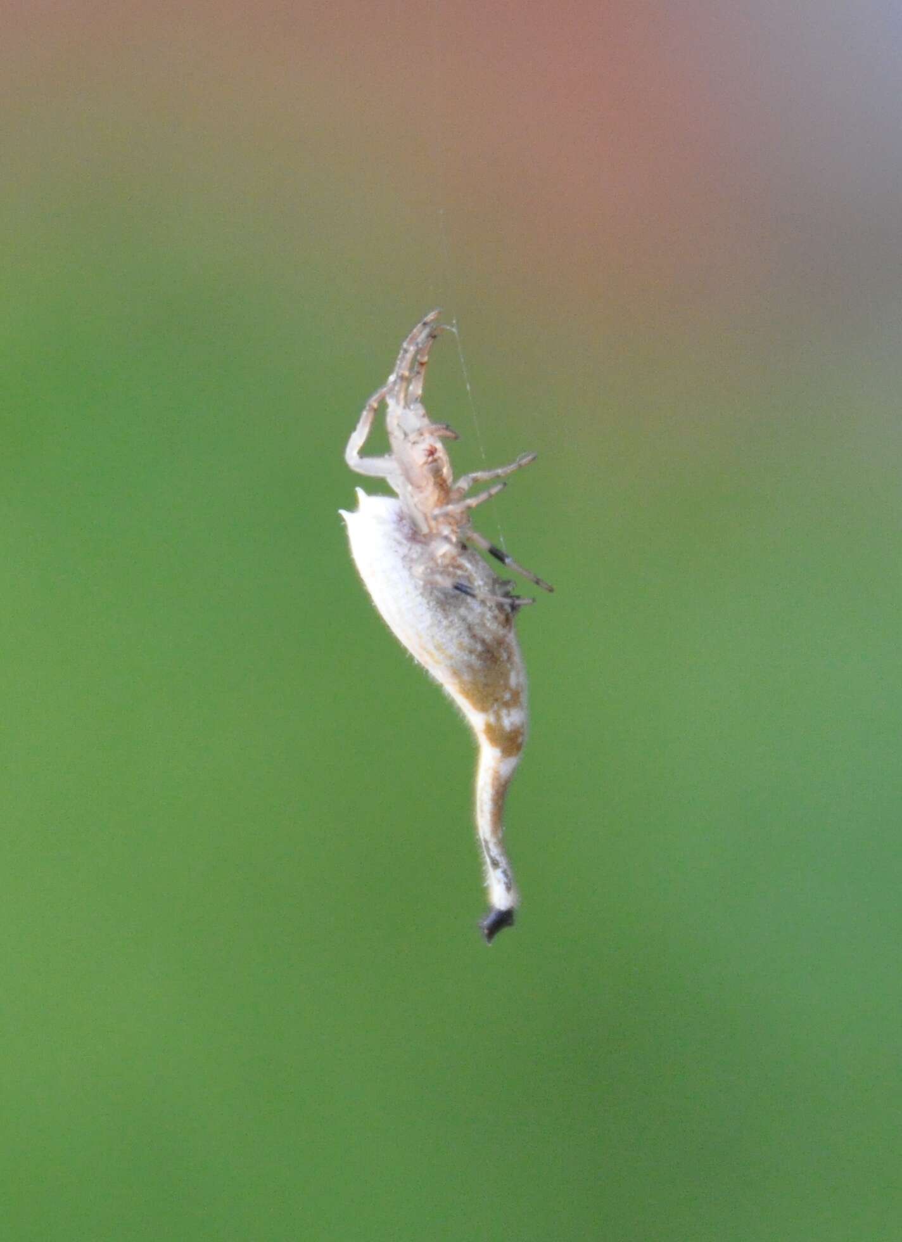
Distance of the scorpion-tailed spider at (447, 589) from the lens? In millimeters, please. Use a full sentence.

The camera sees the scorpion-tailed spider at (447, 589) at a depth of 49 millimeters.

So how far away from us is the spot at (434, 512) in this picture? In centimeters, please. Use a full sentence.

The range from the camera to the spot at (434, 512) is 5.0 centimeters.

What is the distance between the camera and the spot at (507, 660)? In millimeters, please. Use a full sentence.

The distance between the lens and the spot at (507, 660) is 49 millimeters.

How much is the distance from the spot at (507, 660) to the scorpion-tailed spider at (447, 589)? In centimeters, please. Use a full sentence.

The direct distance between the spot at (507, 660) and the scorpion-tailed spider at (447, 589) works out to 0.3 centimeters.

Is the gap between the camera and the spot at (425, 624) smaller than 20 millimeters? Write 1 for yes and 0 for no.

0

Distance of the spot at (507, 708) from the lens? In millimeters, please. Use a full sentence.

The spot at (507, 708) lies at roughly 49 millimeters from the camera.

